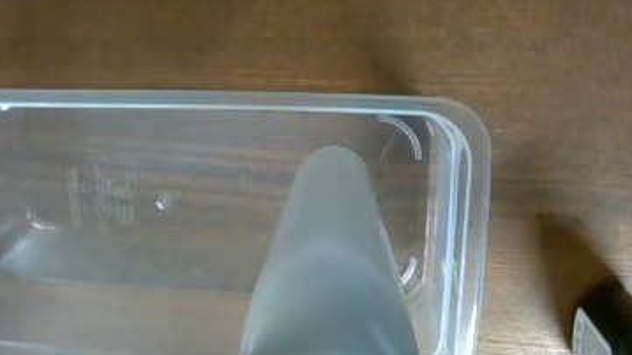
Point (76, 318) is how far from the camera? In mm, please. About 353 millimeters from the camera.
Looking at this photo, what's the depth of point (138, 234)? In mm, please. Point (138, 234) sits about 334 millimeters away.
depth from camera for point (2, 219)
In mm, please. That's 344 millimeters.
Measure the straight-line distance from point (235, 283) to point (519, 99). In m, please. Straight line: 0.186 meters.
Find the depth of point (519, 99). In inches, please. Approximately 11.5 inches.
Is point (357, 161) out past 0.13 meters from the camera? Yep
